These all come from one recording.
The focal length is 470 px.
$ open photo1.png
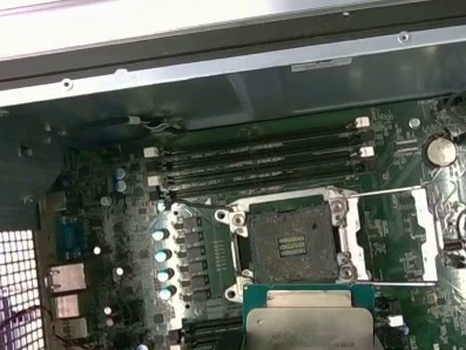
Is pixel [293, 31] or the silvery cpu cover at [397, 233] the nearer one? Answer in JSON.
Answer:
{"estimate": "pixel [293, 31]"}
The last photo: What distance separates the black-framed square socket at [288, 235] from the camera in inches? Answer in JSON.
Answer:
{"estimate_in": 12.8}
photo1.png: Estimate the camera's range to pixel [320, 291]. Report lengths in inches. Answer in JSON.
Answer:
{"estimate_in": 6.5}
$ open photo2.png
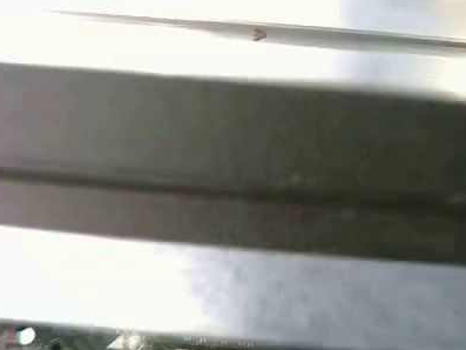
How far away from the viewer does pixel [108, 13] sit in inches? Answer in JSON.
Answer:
{"estimate_in": 9.0}
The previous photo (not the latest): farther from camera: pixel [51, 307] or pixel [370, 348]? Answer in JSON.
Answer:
{"estimate": "pixel [51, 307]"}
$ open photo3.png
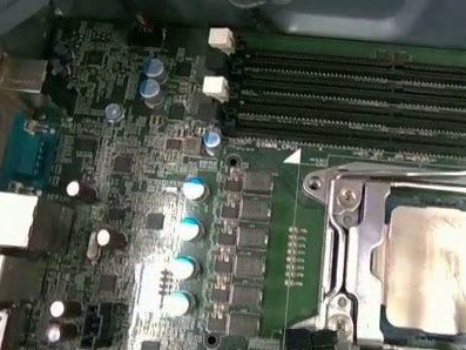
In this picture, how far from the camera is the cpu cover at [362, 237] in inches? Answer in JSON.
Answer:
{"estimate_in": 6.4}
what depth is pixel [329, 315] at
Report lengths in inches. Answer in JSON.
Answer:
{"estimate_in": 6.4}
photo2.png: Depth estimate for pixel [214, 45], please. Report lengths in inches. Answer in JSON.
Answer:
{"estimate_in": 8.5}
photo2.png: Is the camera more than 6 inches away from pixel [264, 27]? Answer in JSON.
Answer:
{"estimate": true}
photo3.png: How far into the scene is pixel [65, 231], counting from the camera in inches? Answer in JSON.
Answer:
{"estimate_in": 7.0}
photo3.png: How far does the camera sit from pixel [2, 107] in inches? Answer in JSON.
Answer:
{"estimate_in": 6.9}
